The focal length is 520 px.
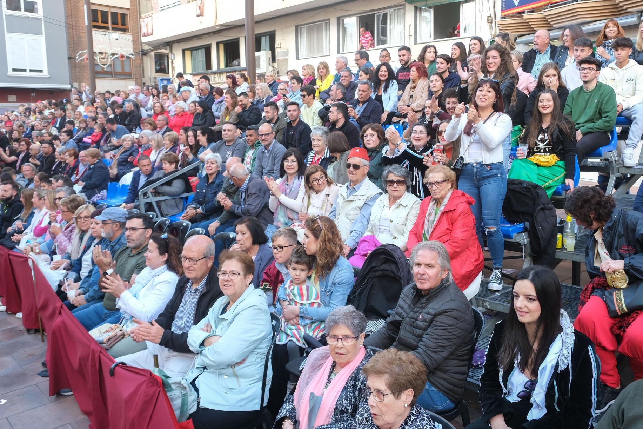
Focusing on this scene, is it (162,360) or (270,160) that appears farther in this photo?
(270,160)

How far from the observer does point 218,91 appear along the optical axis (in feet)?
39.0

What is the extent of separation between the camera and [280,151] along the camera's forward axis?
7677mm

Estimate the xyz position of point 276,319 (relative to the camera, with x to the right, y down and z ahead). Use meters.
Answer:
(-0.33, 0.77, 3.84)

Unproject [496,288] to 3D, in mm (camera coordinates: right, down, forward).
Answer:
(1500, 631, 4444)

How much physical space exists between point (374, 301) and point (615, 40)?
4720mm

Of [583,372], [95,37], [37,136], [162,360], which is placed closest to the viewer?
[583,372]

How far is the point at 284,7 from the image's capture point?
1869 centimetres

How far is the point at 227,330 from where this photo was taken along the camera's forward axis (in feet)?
11.8

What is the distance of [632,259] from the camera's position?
329 cm

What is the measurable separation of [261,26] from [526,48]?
12.6 meters

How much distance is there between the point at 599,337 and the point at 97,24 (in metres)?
34.2

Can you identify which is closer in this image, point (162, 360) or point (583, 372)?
point (583, 372)

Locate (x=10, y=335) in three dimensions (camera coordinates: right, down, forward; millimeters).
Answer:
(-3892, 1517, 6651)

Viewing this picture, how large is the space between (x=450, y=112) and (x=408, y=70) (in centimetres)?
337

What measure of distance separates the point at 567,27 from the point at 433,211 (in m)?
4.57

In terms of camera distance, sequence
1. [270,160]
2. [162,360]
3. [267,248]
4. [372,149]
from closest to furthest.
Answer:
[162,360], [267,248], [372,149], [270,160]

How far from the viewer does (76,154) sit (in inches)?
463

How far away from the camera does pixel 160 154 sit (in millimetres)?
9752

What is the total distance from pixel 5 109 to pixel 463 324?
105ft

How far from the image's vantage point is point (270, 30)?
68.6ft

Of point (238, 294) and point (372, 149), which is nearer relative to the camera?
point (238, 294)

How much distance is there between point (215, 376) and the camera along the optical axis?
3.59 meters
